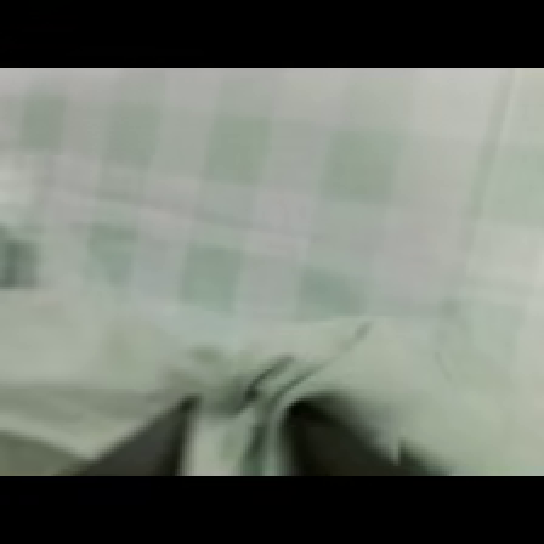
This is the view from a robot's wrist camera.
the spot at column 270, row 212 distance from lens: 339mm
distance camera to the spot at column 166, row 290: 372mm
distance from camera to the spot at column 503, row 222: 285mm
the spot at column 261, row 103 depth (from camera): 341mm
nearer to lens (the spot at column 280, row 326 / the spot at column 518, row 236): the spot at column 518, row 236
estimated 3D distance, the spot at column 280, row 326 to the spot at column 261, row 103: 137mm
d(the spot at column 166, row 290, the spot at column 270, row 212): 89mm
